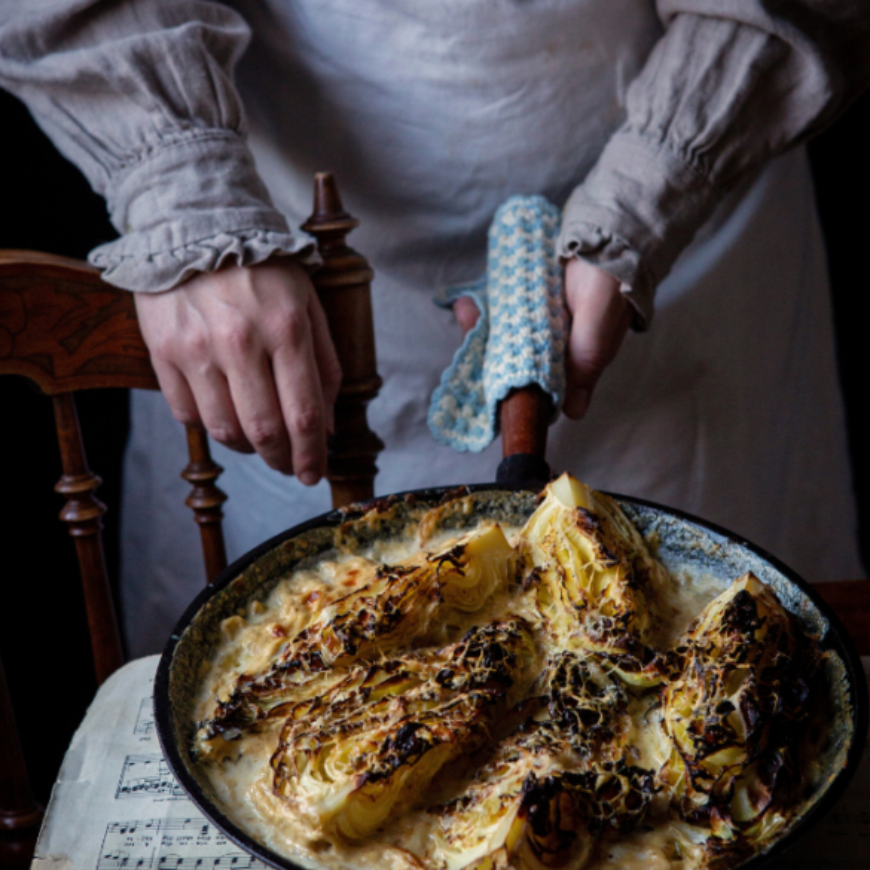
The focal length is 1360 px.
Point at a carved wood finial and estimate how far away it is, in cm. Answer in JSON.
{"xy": [347, 342], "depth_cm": 72.3}
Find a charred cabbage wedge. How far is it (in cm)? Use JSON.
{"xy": [736, 714], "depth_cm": 50.2}
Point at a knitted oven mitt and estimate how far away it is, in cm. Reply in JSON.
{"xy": [506, 327], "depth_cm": 70.4}
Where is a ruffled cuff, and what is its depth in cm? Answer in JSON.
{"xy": [191, 214], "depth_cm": 67.7}
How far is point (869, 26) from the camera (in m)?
0.78
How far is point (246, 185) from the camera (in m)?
0.70
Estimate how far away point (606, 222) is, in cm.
73.0
